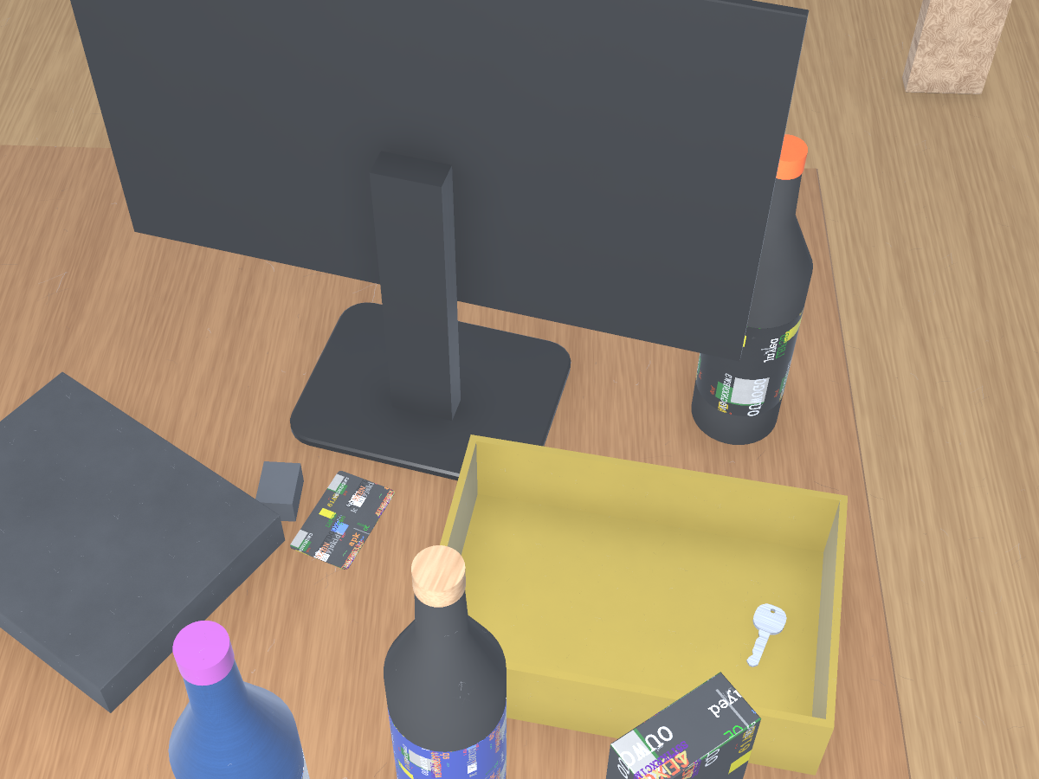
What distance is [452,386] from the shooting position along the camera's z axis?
1.189 metres

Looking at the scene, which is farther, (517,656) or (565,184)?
(517,656)

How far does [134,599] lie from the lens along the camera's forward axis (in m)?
1.069

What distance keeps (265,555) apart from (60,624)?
16.6 cm

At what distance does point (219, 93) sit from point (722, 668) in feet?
1.889

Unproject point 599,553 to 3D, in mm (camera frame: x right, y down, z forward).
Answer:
(65, 133, 1140)

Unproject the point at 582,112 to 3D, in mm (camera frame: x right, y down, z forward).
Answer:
(43, -189, 958)

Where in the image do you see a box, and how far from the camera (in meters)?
(113, 539), 1.103 meters

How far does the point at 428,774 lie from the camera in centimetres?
90.0

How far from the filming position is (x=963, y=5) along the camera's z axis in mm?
2628

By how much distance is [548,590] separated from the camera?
1117 mm

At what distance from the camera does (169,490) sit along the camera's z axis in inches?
44.65

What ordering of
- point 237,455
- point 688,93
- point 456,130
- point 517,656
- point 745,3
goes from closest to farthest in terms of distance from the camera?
point 745,3 → point 688,93 → point 456,130 → point 517,656 → point 237,455

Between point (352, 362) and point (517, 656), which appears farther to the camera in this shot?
point (352, 362)

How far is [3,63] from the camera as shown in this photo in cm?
282.5

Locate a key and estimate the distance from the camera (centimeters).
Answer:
(765, 628), 109.3 centimeters

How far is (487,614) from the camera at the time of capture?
3.618 feet

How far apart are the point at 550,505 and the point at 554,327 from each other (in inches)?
8.04

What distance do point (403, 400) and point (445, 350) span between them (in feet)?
0.286
